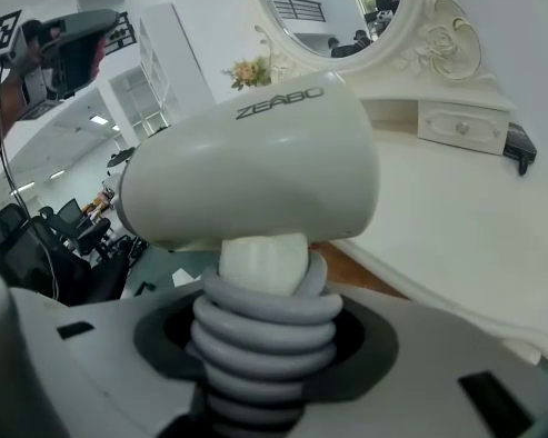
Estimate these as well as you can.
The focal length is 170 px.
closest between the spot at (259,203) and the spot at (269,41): The spot at (259,203)
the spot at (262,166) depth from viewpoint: 2.5 inches
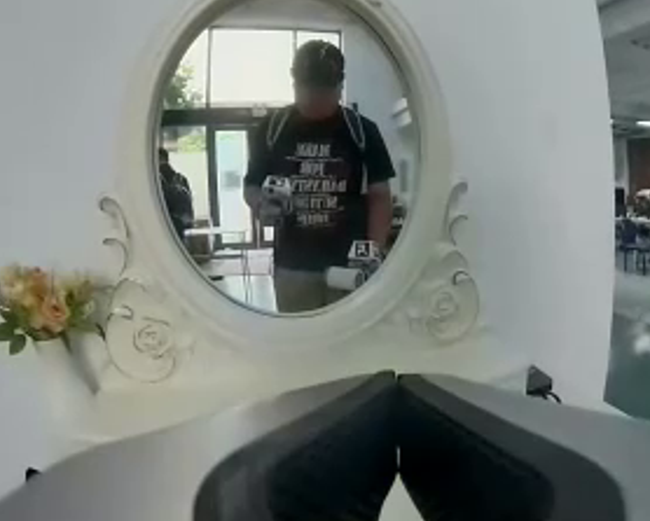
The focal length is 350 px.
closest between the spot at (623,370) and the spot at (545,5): The spot at (545,5)
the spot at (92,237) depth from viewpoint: 20.3 inches
